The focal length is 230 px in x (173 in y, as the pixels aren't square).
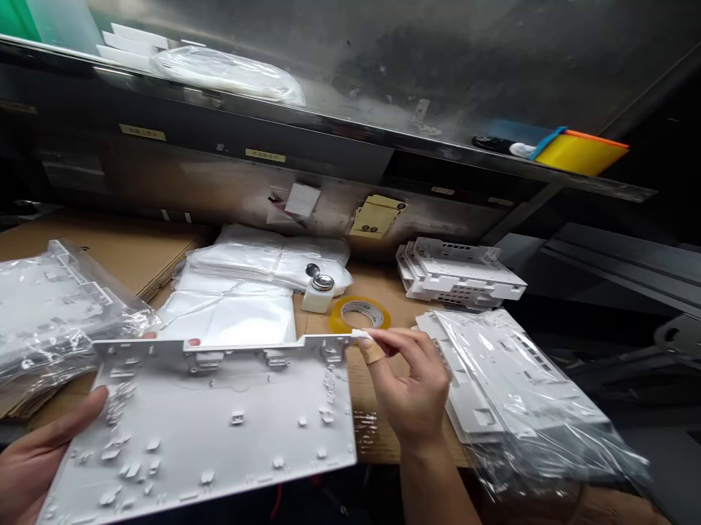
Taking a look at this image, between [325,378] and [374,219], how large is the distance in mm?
455

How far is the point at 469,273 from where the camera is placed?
534 millimetres

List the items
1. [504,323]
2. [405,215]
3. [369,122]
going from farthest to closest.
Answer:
[405,215]
[504,323]
[369,122]

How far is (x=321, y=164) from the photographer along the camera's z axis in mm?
574

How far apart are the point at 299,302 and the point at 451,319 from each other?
0.975 ft

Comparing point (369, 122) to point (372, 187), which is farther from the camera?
point (372, 187)

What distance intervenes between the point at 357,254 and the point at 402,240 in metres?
0.144

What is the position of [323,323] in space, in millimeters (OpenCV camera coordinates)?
(-54, 159, 446)

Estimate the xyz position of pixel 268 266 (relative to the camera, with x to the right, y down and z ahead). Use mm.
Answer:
(-169, 10, 456)

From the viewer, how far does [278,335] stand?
367 mm

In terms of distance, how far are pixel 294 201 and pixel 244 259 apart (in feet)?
0.655

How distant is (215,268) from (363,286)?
0.344 m

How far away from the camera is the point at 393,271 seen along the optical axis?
2.120 feet

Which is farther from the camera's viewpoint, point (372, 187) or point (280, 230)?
point (280, 230)

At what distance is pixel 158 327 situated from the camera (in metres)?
0.329

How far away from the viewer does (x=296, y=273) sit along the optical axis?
0.459m

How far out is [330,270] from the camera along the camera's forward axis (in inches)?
20.13

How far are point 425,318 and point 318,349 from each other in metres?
0.285

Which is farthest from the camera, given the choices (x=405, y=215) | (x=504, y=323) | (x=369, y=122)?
(x=405, y=215)

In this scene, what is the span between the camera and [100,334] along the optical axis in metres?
0.252

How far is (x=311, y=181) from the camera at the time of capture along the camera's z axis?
19.60 inches

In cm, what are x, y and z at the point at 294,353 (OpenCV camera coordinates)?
(-6.3, 13.4, 24.7)
